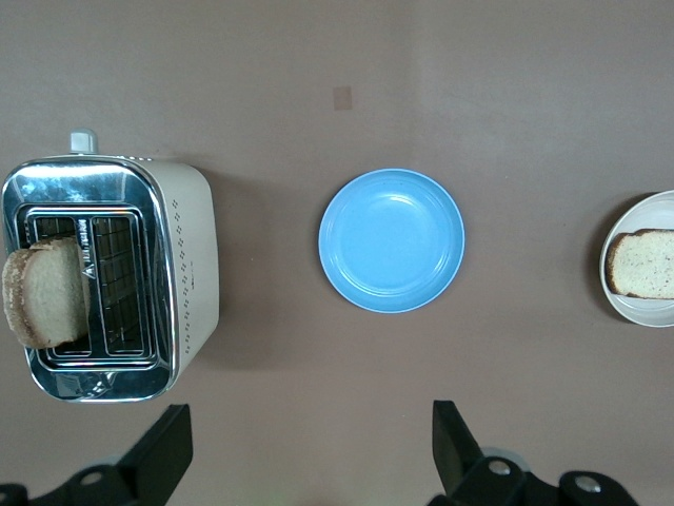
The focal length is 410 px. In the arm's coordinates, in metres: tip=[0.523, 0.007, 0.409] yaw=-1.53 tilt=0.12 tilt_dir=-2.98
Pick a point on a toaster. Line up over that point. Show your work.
Toaster: pixel (137, 213)
Where the gripper would land: (328, 242)
Gap right in the picture ≈ -0.175 m
Gap up in the picture ≈ 0.060 m
Picture right, in the arm's axes = (cos(yaw), sin(yaw)) = (cos(-1.53), sin(-1.53)) = (0.041, -0.999)
Picture up, in the arm's axes = (-sin(yaw), cos(yaw)) = (0.999, 0.041)
Move = gap right × picture right + gap up × picture up = -0.175 × (0.041, -0.999) + 0.060 × (0.999, 0.041) = (0.053, 0.177) m
New position = tip + move = (0.523, 0.007) + (0.053, 0.177) = (0.576, 0.184) m
Length of the move = √(0.053² + 0.177²) = 0.185 m
Already lined up (within 0.02 m)? 0.185 ≥ 0.02, so no
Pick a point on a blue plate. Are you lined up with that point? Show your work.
Blue plate: pixel (392, 236)
Where the gripper would land: (328, 242)
Gap right in the picture ≈ 0.089 m
Gap up in the picture ≈ 0.003 m
Picture right, in the arm's axes = (cos(yaw), sin(yaw)) = (cos(-1.53), sin(-1.53)) = (0.041, -0.999)
Picture up, in the arm's axes = (-sin(yaw), cos(yaw)) = (0.999, 0.041)
Move = gap right × picture right + gap up × picture up = 0.089 × (0.041, -0.999) + 0.003 × (0.999, 0.041) = (0.007, -0.089) m
New position = tip + move = (0.523, 0.007) + (0.007, -0.089) = (0.530, -0.082) m
Length of the move = √(0.007² + (-0.089)²) = 0.089 m
Lined up (within 0.02 m)? 0.089 ≥ 0.02, so no
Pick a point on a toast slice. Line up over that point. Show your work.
Toast slice: pixel (45, 300)
Where the gripper would land: (328, 242)
Gap right in the picture ≈ -0.257 m
Gap up in the picture ≈ -0.016 m
Picture right, in the arm's axes = (cos(yaw), sin(yaw)) = (cos(-1.53), sin(-1.53)) = (0.041, -0.999)
Picture up, in the arm's axes = (-sin(yaw), cos(yaw)) = (0.999, 0.041)
Move = gap right × picture right + gap up × picture up = -0.257 × (0.041, -0.999) + (-0.016) × (0.999, 0.041) = (-0.027, 0.256) m
New position = tip + move = (0.523, 0.007) + (-0.027, 0.256) = (0.496, 0.263) m
Length of the move = √((-0.027)² + 0.256²) = 0.257 m
Already lined up (within 0.02 m)? 0.257 ≥ 0.02, so no
